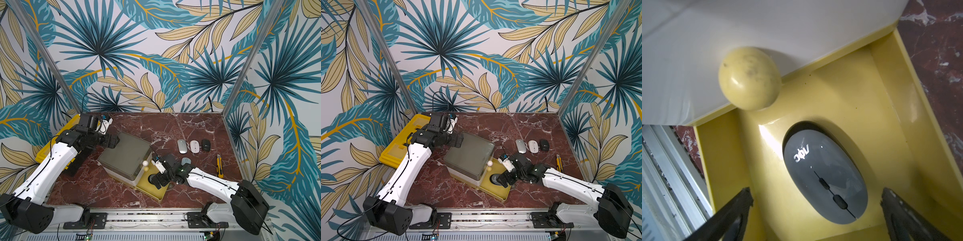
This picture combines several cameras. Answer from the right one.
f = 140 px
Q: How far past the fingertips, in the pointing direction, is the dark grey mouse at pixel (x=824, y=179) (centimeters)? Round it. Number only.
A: 3
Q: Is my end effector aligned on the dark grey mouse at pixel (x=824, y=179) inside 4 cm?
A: Yes.
